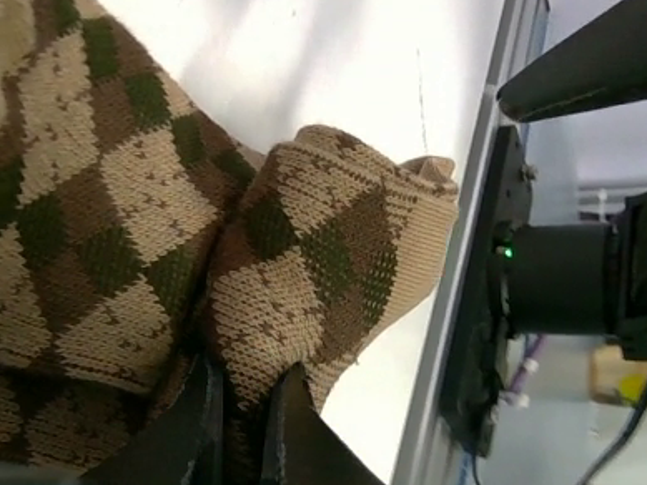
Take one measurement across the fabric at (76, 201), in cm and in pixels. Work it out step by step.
Physical size ~ 8.9 cm
Opposite edges: (21, 462), (116, 18)
Apparent size = sqrt((116 - 21)**2 + (462 - 18)**2) = 454 px
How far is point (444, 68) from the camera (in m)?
0.33
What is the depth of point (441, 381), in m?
0.32
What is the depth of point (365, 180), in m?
0.14
